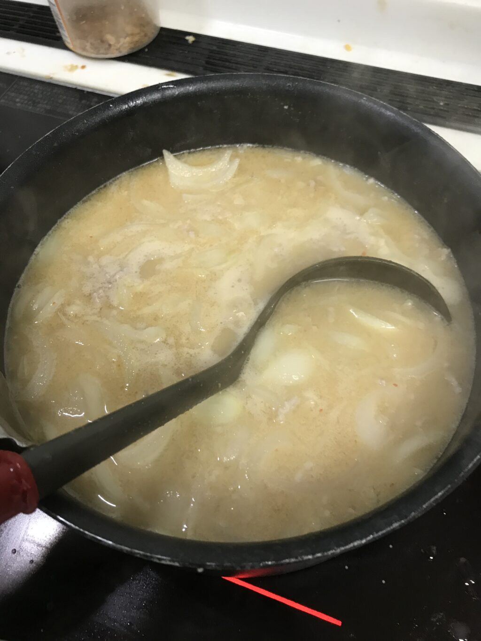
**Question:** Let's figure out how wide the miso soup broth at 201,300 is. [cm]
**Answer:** about 18.4 centimetres

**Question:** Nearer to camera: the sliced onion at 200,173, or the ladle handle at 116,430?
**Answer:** the ladle handle

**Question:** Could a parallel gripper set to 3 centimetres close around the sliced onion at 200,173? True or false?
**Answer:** true

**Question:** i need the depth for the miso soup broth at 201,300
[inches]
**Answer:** about 13.8 inches

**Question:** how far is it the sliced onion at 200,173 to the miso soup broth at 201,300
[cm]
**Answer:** about 8.2 centimetres

